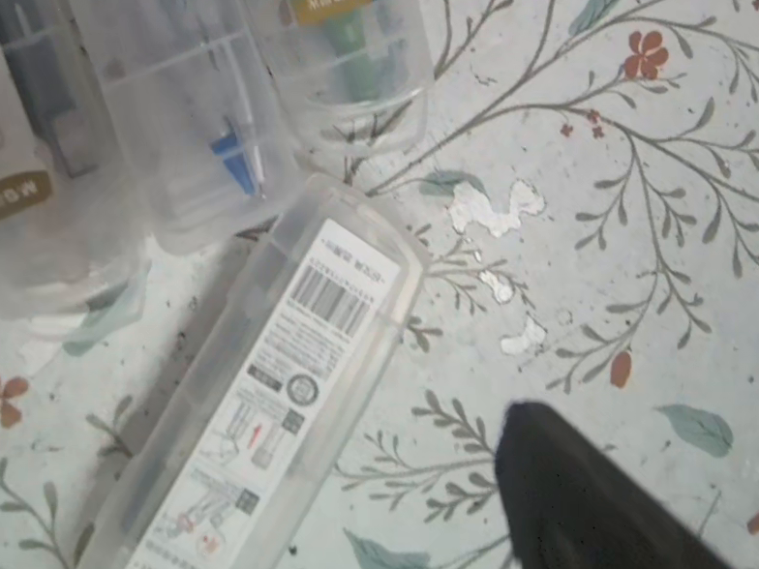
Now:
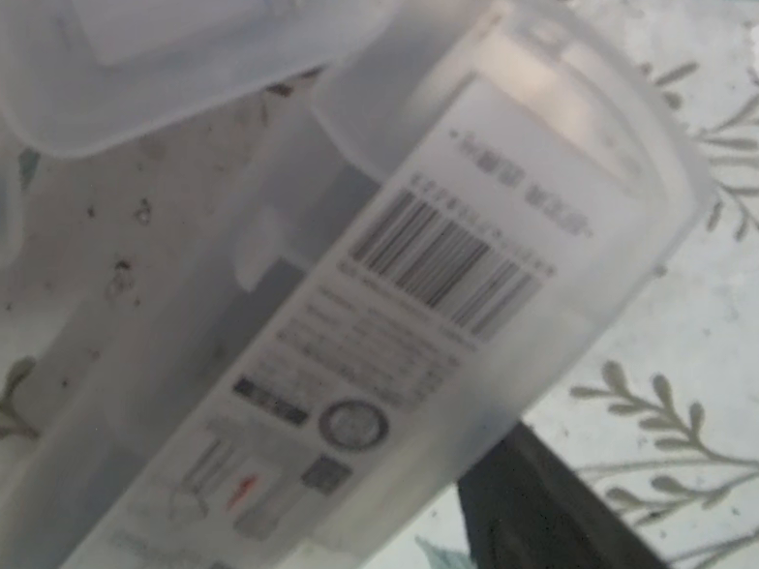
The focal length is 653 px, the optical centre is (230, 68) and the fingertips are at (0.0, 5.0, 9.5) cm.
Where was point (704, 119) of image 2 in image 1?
[440, 251]
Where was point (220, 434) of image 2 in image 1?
[243, 399]
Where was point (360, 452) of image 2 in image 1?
[307, 406]
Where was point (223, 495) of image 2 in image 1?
[245, 440]
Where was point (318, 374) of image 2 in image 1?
[284, 361]
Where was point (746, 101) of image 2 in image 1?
[456, 242]
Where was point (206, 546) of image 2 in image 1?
[239, 476]
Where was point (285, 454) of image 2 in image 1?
[273, 410]
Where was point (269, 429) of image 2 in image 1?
[265, 394]
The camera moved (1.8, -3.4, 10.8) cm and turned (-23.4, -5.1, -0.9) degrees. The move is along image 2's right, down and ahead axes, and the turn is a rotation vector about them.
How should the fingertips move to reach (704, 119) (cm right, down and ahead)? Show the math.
In image 1: (440, 251)
Lens distortion: small
With the camera's turn undone = (440, 251) rotated by (23.4, 5.1, 0.9) degrees = (499, -16)
Disparity in x = 499 - 704 = -205 px
Pixels from centre = 499 - 230 = 269 px
Depth = (focal length × move right - pixels from centre × move ahead) / disparity = (653 × 1.8 - 269 × 10.8) / (-205) = (1175.4 - 2905.2) / (-205) = -1729.8 / (-205) = 8.4 cm
Right of the camera = (x - centre x) × depth / focal length = (704 - 230) × 8.4 / 653 = 6.1 cm
Down from the camera = (y - centre y) × depth / focal length = (119 - 68) × 8.4 / 653 = 0.7 cm
From the fingertips = (right, down, depth) - fingertips = (6.1, 0.7, 8.4) - (0.0, 5.0, 9.5) = (6.1, -4.3, -1.1) cm
Between the fingers? no
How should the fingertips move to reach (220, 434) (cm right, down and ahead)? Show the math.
In image 1: (243, 399)
Lens distortion: small
With the camera's turn undone = (243, 399) rotated by (23.4, 5.1, 0.9) degrees = (295, 109)
Disparity in y = 109 - 434 = -325 px
Pixels from centre = 109 - 68 = 41 px
Depth = (focal length × move down - pixels from centre × move ahead) / disparity = (653 × (-3.4) - 41 × 10.8) / (-325) = (-2220.2 - 442.8) / (-325) = -2663 / (-325) = 8.2 cm
Right of the camera ≈ -0.1 cm
Down from the camera ≈ 4.3 cm
From the fingertips = (right, down, depth) - fingertips = (-0.1, 4.3, 8.2) - (0.0, 5.0, 9.5) = (-0.1, -0.7, -1.3) cm
Between the fingers? maybe
